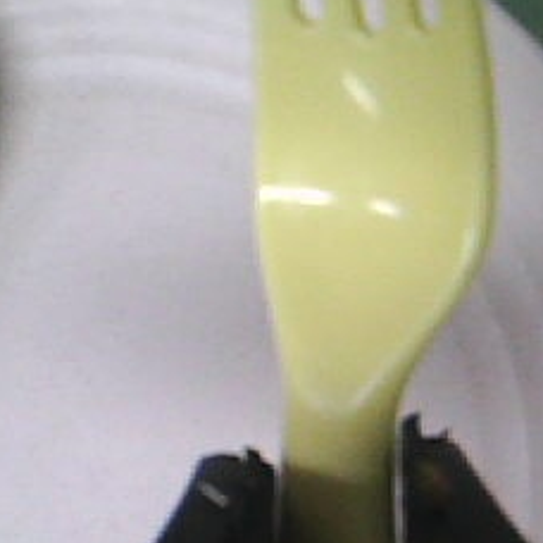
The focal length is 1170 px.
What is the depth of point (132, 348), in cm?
22.7
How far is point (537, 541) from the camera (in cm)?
22.0
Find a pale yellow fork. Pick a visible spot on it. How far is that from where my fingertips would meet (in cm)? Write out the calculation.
Where the fingertips would meet: pixel (341, 541), depth ~ 11.7 cm
Pale yellow fork: pixel (375, 110), depth ~ 11.4 cm
Forward = object depth - fingertip depth = 11.4 - 11.7 = -0.3 cm
Right of the fingertips ~ 0.3 cm
Down from the fingertips ~ -4.3 cm
Distance = sqrt(forward**2 + right**2 + down**2) = sqrt((-0.3)**2 + 0.3**2 + (-4.3)**2) = 4.3 cm
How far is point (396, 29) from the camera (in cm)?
11.5
